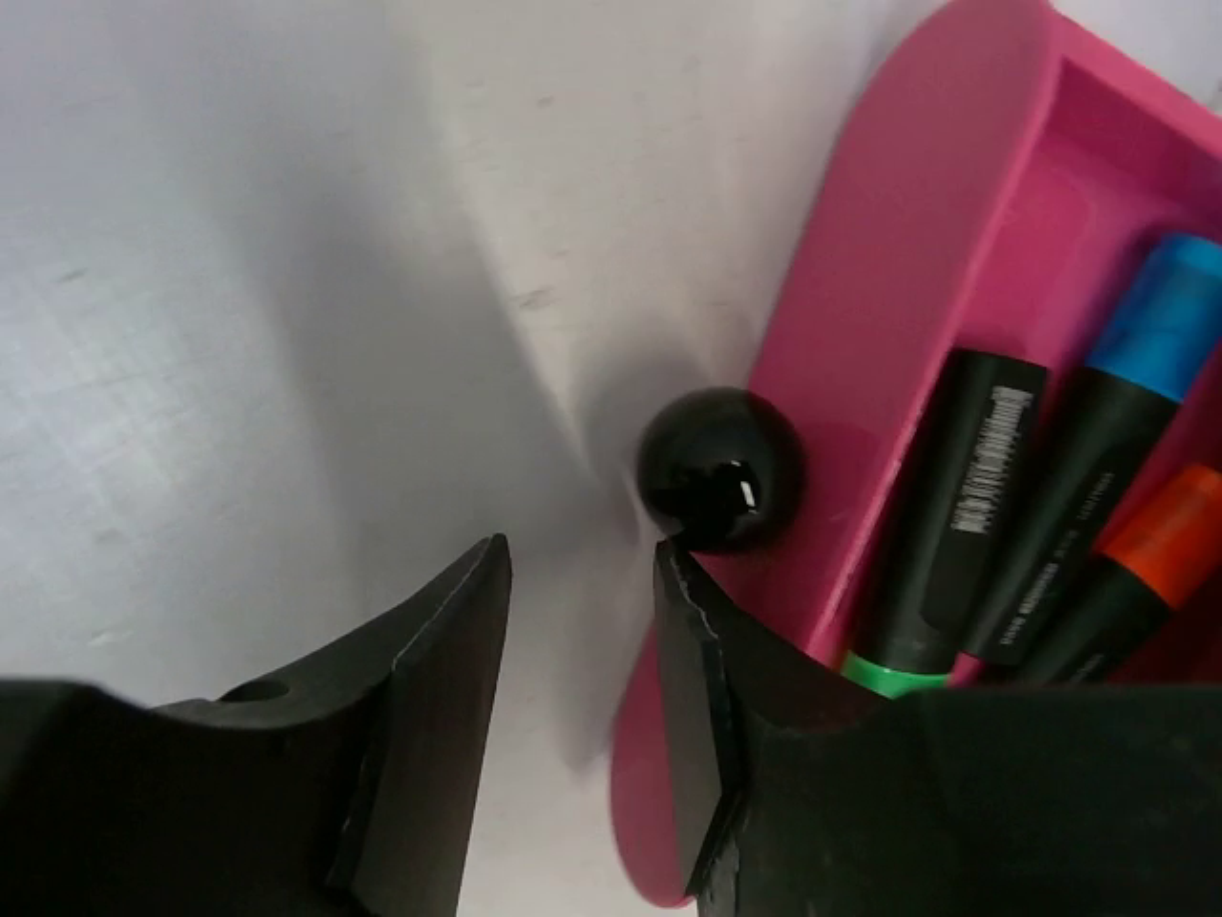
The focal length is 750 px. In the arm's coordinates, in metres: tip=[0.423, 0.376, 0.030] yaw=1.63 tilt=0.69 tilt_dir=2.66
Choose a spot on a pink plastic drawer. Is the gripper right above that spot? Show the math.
Pink plastic drawer: pixel (900, 249)
Where the gripper would land: (570, 542)
Error right in the image ~ 0.042 m
Error up in the image ~ 0.060 m
Image right, in the arm's axes = (cos(yaw), sin(yaw)) = (cos(1.63), sin(1.63)) = (-0.059, 0.998)
Image up, in the arm's axes = (-sin(yaw), cos(yaw)) = (-0.998, -0.059)
Move = error right * image right + error up * image up = 0.042 * (-0.059, 0.998) + 0.060 * (-0.998, -0.059) = (-0.062, 0.038) m
New position = tip + move = (0.423, 0.376) + (-0.062, 0.038) = (0.361, 0.414) m
Distance to move = sqrt((-0.062)**2 + 0.038**2) = 0.073 m
Lined up (within 0.02 m)? 0.073 >= 0.02, so no
